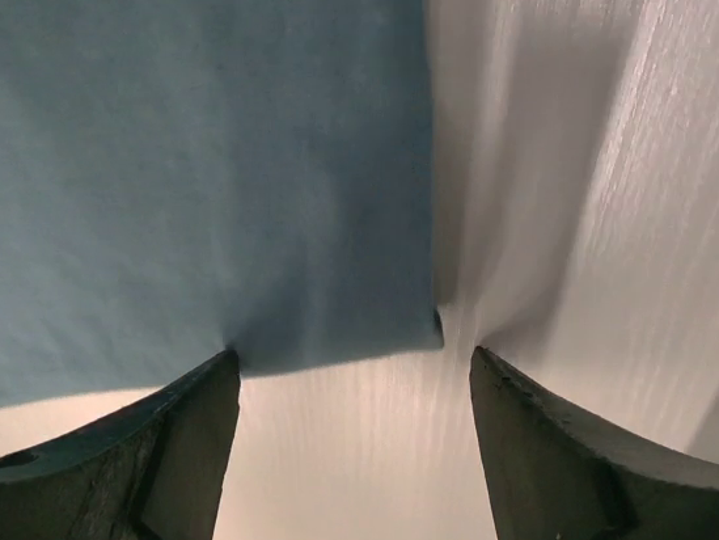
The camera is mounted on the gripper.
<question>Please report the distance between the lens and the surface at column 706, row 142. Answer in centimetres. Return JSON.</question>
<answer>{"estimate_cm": 10.4}</answer>
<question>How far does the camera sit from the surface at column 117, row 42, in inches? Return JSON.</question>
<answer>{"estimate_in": 4.4}</answer>
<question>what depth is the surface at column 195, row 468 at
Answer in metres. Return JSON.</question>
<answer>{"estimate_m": 0.105}</answer>
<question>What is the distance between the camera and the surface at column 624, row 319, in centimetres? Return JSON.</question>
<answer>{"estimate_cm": 13.3}</answer>
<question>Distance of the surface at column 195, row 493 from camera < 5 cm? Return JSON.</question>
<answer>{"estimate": false}</answer>
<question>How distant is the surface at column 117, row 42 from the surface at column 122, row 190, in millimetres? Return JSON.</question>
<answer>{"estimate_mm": 37}</answer>
